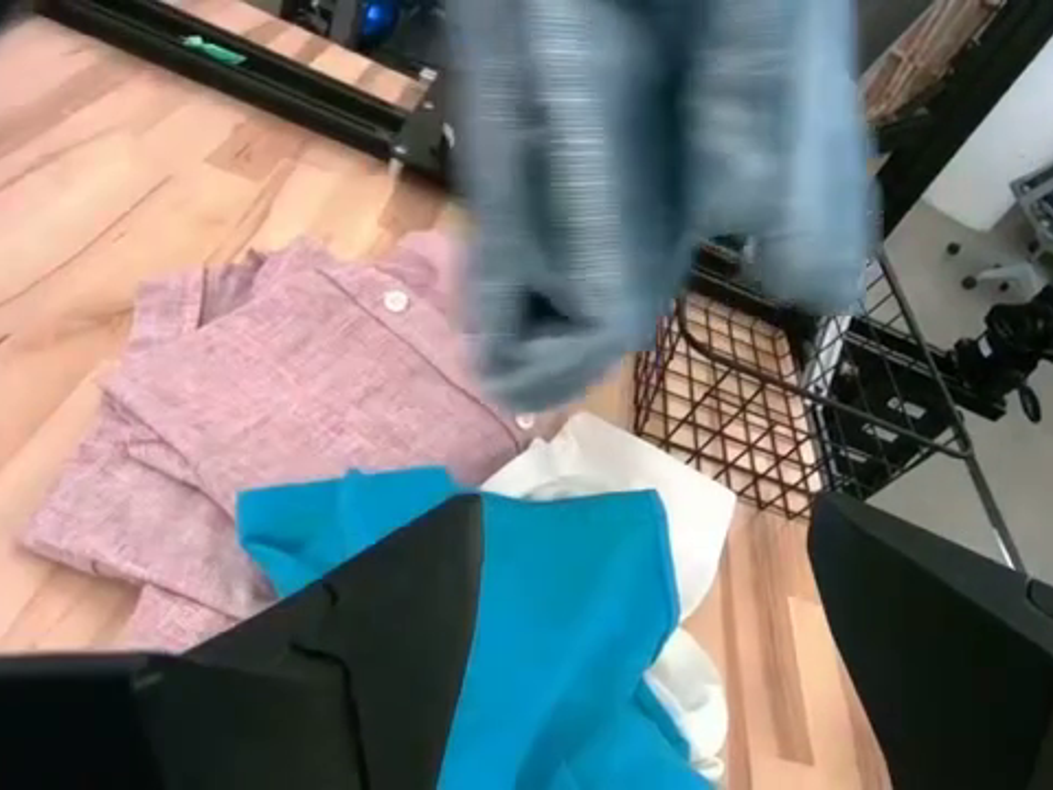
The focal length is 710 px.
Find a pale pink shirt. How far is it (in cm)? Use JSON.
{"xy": [257, 439], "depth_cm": 39.6}
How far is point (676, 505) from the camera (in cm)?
47.0
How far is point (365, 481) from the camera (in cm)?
32.3
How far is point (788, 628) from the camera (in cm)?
46.3
